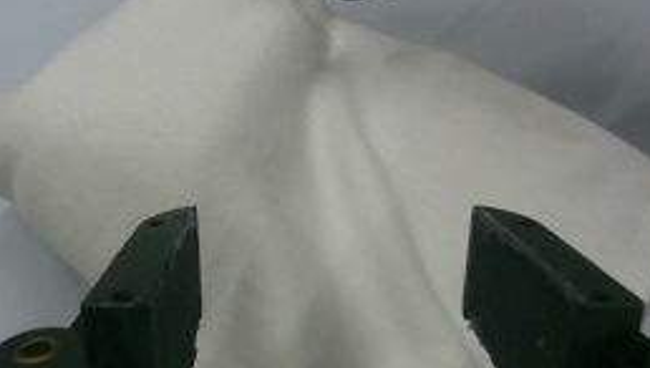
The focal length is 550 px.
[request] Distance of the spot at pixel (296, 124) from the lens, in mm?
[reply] About 156 millimeters from the camera.
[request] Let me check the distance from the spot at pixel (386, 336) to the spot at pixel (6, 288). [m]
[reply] Roughly 0.113 meters in a straight line.
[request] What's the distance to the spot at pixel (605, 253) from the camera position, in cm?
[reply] Roughly 18.8 centimeters.
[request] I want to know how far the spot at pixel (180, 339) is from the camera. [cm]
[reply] Approximately 8.2 centimeters.
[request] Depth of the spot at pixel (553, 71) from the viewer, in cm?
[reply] Its depth is about 25.4 centimeters.
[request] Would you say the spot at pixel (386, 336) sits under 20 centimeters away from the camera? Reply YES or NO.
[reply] YES.
